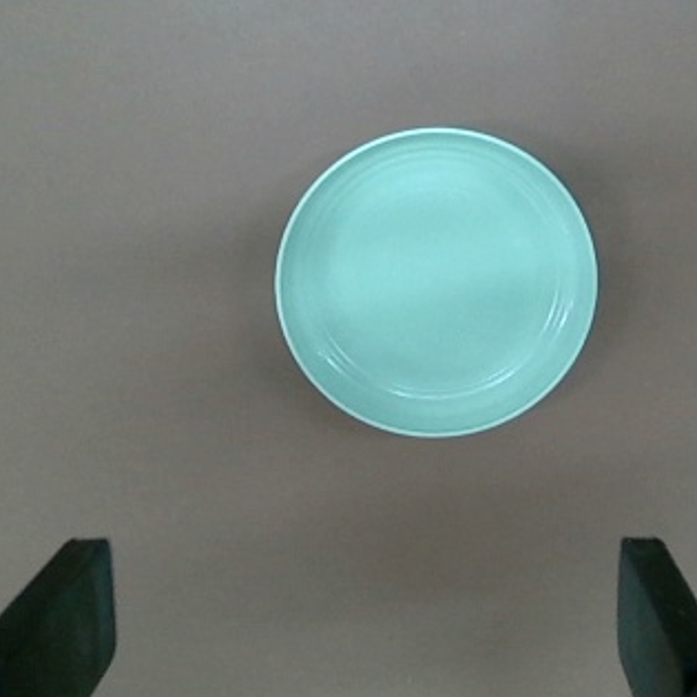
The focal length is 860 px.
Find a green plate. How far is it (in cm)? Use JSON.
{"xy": [439, 266], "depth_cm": 54.7}
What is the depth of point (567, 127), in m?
0.533
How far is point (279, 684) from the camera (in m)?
0.611
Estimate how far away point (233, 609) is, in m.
0.597
